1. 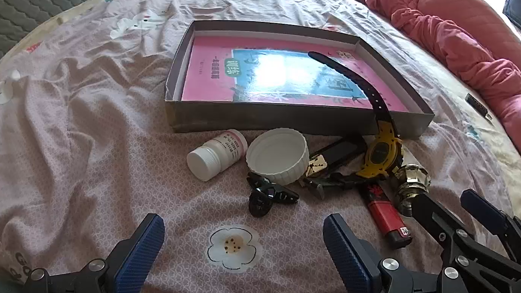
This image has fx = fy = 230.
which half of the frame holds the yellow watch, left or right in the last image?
right
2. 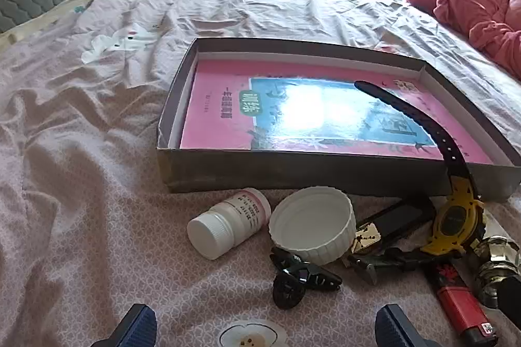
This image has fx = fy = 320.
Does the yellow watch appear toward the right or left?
right
